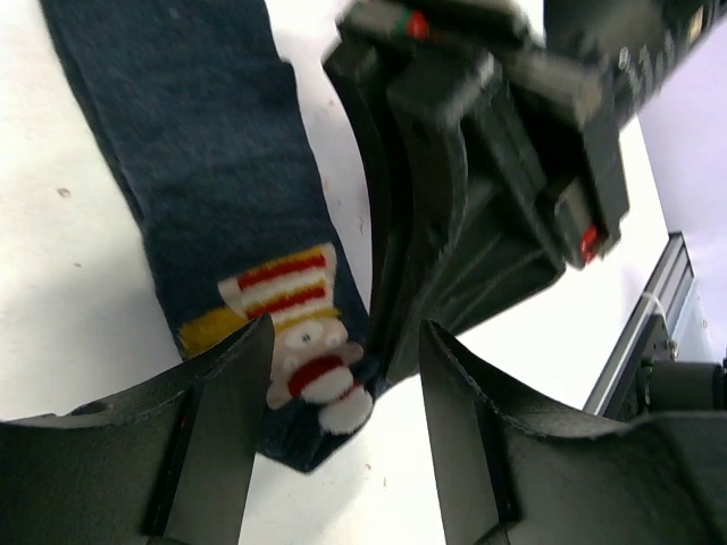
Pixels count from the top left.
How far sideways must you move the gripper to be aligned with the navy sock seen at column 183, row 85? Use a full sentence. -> The off-center distance of the navy sock seen at column 183, row 85 from the gripper centerline is 2.4 in to the left.
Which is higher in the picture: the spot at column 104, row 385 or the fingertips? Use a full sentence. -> In the picture, the fingertips appear higher than the spot at column 104, row 385.
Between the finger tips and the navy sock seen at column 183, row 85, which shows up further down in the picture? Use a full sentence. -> The finger tips are further down in the picture.
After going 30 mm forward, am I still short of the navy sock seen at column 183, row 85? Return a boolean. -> True
